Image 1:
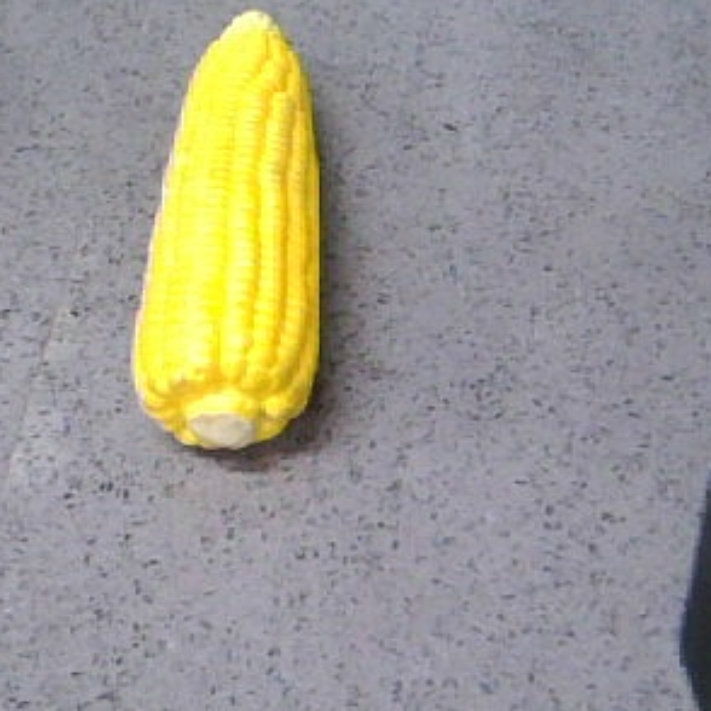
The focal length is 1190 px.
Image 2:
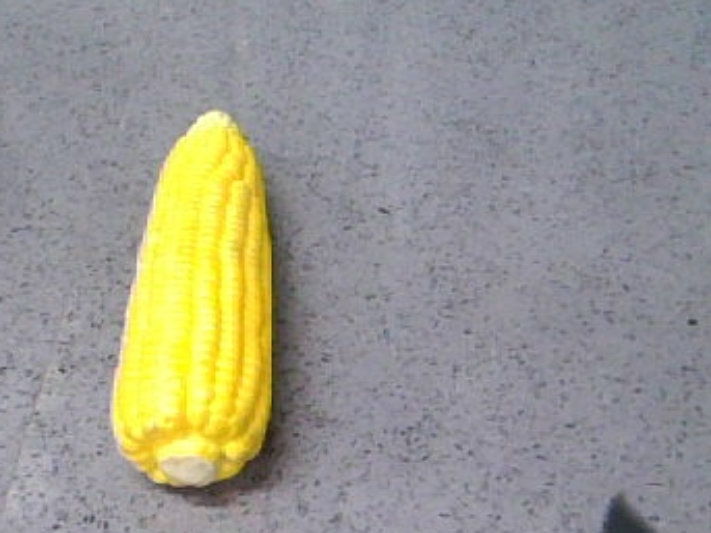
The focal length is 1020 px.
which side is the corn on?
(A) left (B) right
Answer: A
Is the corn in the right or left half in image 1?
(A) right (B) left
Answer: B
